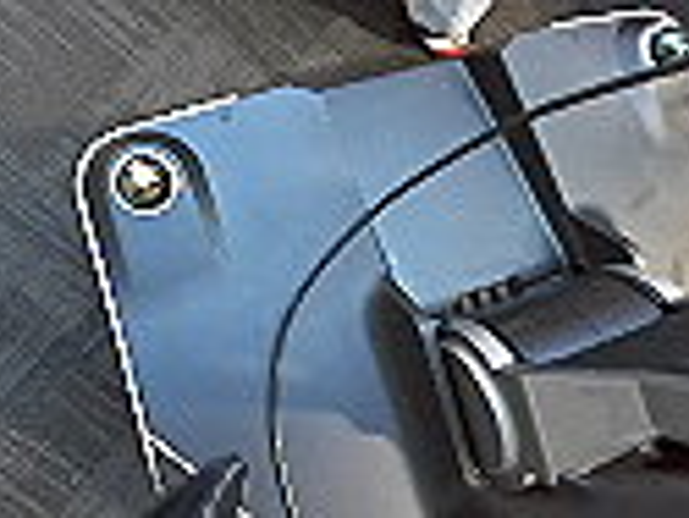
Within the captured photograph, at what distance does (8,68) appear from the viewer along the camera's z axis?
2.054ft

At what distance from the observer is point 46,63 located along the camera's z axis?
0.640m

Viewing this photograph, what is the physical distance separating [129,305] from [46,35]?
1.615 feet

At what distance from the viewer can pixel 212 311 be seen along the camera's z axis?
0.392 meters

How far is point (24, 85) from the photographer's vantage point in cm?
62.9

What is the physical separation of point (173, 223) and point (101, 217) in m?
0.057

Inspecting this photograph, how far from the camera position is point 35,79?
633 mm

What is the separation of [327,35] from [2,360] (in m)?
0.643

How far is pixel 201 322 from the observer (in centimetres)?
39.0

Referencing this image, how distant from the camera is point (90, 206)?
1.253 ft

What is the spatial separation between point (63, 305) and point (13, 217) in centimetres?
13.5

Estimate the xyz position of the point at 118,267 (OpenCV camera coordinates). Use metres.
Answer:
(-0.181, 0.007, 0.382)

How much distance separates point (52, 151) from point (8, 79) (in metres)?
0.112

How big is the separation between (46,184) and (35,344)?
209mm

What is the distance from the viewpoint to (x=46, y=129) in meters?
0.629

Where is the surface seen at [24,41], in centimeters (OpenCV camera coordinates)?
(-43.1, -29.5, 63.7)

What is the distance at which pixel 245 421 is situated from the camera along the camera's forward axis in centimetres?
38.2

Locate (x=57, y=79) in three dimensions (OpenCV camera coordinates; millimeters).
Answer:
(-387, -243, 641)
